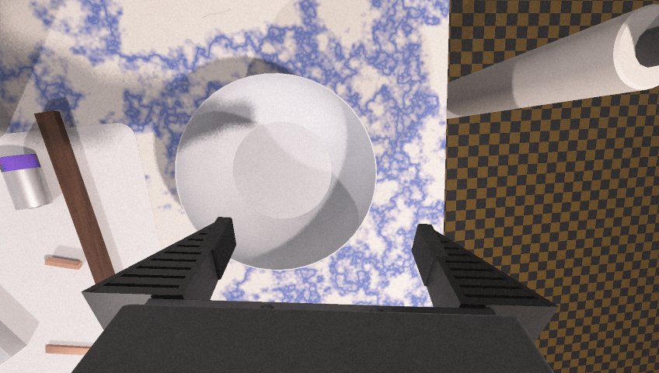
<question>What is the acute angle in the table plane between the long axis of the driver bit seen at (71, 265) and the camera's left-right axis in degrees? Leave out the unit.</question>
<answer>14</answer>
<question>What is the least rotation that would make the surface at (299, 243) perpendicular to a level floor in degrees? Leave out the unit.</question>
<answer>41</answer>
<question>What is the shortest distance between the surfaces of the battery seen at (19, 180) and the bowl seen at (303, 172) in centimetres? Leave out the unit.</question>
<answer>14.5</answer>
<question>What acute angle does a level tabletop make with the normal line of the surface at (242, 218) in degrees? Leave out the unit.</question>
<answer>54</answer>
